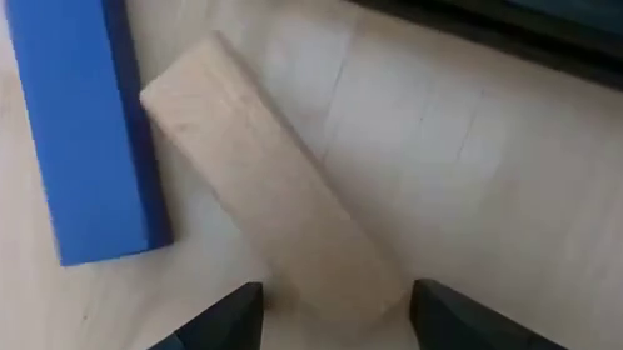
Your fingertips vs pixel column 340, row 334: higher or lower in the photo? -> Higher
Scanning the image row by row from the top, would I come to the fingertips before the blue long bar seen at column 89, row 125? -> No
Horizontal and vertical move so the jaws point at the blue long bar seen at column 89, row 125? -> Left: 6.2 cm, then up: 4.4 cm
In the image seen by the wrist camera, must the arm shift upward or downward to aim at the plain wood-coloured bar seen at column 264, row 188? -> Up
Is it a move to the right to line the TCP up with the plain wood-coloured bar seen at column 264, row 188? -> No
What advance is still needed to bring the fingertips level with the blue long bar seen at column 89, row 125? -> 0.5 cm
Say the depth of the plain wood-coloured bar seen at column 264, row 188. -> 9.9 cm
